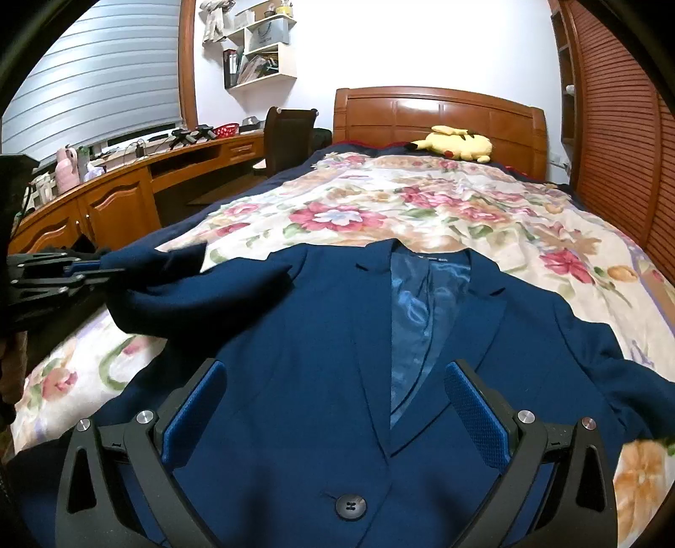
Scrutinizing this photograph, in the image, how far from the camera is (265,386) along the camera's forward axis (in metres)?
0.20

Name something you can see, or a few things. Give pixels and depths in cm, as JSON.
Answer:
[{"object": "wooden desk", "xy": [126, 185], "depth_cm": 79.0}, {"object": "navy blue suit jacket", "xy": [320, 358], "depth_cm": 22.9}, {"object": "button", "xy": [350, 503], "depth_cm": 10.7}, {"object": "floral bedspread", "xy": [421, 202], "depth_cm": 68.4}, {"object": "wooden headboard", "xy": [438, 113], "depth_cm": 126.2}, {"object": "yellow plush toy", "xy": [455, 143], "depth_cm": 115.6}]

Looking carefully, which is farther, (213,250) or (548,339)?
(213,250)

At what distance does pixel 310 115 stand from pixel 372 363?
1373mm

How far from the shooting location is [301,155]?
1306mm

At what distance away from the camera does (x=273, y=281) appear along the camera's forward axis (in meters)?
0.30

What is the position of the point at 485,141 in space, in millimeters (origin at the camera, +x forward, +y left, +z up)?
(1097, -776, 703)

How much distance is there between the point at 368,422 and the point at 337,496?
6.5cm

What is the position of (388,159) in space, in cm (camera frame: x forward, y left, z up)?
(121.2, -25.4, 57.4)

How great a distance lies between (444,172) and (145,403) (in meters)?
1.25

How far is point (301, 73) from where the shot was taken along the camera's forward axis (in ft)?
4.88

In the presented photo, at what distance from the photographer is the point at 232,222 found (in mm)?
598

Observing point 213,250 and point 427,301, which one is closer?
point 427,301

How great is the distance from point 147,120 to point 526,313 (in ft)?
6.32

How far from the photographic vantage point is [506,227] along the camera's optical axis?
498 mm

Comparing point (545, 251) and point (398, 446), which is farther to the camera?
point (545, 251)

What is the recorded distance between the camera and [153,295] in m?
0.19

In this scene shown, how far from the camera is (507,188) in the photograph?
873mm
